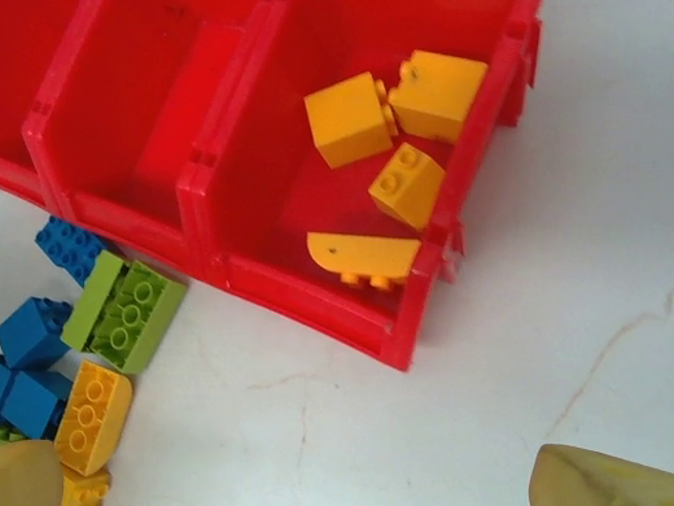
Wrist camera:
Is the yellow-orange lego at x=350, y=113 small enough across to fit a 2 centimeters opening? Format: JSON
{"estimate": false}

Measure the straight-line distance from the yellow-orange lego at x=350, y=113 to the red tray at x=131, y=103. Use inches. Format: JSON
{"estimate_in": 6.1}

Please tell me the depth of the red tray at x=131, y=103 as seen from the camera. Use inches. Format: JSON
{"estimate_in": 13.2}

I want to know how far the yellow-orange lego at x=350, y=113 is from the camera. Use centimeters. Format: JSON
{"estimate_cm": 26.9}

